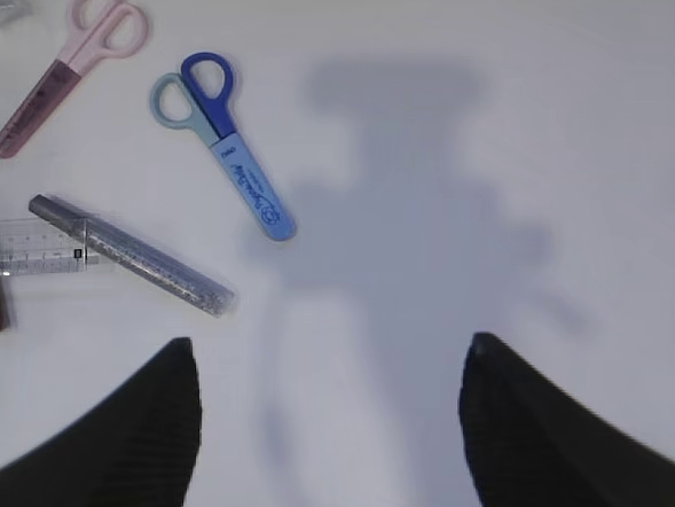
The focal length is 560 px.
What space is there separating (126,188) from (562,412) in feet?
0.981

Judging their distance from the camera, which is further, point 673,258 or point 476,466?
point 673,258

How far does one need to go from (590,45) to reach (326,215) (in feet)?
0.576

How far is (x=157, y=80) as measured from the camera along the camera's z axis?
33.7 centimetres

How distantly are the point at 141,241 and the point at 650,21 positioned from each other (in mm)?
313

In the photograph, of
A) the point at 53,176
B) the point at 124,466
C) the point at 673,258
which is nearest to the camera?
the point at 124,466

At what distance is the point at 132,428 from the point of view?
8.4 centimetres

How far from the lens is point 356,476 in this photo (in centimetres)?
30.4

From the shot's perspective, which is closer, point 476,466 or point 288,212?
point 476,466

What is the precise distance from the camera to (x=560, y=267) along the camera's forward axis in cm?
30.4

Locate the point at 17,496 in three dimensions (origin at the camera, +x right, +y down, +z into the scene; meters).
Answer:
(-0.038, 0.029, 0.067)

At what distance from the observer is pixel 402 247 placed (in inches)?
12.32

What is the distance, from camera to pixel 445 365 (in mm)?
305

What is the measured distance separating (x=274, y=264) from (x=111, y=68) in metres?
0.158

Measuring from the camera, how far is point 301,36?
0.331 meters

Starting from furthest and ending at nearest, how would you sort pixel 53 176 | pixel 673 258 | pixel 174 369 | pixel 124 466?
pixel 53 176, pixel 673 258, pixel 174 369, pixel 124 466

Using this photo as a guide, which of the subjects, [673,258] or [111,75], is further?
[111,75]

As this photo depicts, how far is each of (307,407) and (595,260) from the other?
173 mm

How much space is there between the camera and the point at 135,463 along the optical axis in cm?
8.6

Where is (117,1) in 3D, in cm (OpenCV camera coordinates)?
(-13.5, -15.5, 34.2)

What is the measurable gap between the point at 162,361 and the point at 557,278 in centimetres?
24.9

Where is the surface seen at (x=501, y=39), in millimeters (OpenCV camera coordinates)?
(93, -122, 319)

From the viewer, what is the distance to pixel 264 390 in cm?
31.3
